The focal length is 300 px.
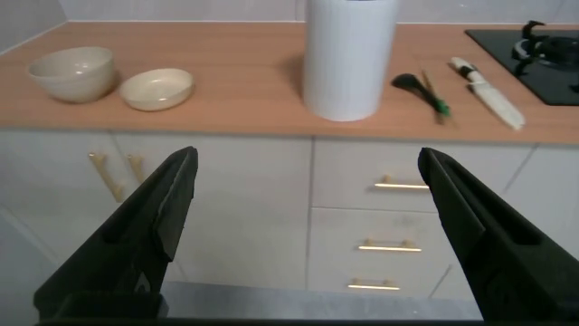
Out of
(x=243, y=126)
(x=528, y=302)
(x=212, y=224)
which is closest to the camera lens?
(x=528, y=302)

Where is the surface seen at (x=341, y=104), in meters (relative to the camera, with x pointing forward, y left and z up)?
(0.467, -0.081, 0.091)

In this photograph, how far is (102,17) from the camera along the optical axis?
931 millimetres

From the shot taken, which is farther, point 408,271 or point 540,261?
point 408,271

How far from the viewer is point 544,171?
0.535 m

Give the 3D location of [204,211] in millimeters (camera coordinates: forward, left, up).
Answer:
(678, 196, -113)

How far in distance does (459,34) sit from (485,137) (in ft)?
1.497

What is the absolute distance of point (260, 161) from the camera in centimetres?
55.4

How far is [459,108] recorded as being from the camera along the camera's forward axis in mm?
523

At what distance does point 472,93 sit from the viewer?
21.98 inches

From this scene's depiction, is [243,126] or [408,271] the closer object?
[243,126]

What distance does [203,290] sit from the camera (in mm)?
1013

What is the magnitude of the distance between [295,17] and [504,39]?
22.12 inches

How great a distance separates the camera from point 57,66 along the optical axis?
56.7cm

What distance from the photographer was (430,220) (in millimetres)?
653

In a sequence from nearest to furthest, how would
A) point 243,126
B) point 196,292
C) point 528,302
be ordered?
point 528,302 → point 243,126 → point 196,292

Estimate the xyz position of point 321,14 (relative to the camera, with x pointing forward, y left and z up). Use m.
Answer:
(0.398, -0.042, 0.199)

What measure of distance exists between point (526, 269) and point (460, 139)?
1.538 ft

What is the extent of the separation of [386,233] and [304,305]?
443 millimetres

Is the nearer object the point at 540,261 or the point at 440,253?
the point at 540,261

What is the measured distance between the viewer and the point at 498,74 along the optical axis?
616 mm

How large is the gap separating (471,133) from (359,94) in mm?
196

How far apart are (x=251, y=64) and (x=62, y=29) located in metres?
0.639
